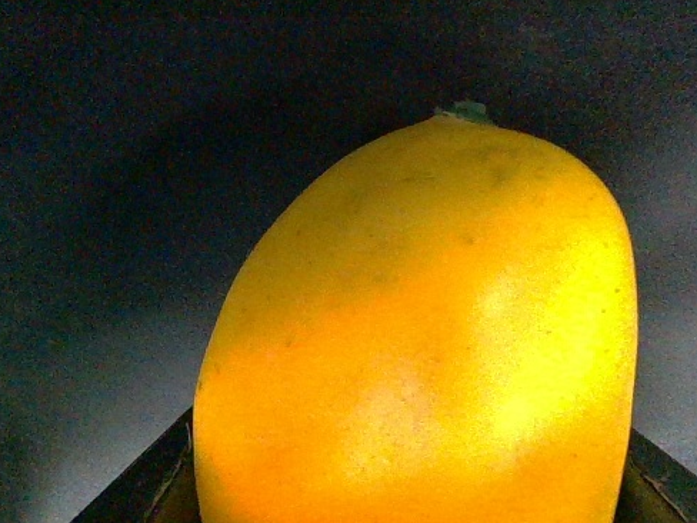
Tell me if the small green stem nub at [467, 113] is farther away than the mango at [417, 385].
Yes
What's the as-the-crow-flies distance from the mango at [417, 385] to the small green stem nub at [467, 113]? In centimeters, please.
4.9 centimeters
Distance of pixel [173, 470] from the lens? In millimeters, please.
74 millimeters
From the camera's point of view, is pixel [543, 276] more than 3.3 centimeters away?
Yes
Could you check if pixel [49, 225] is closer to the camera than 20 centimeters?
Yes
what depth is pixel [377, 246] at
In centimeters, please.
6.7 centimeters
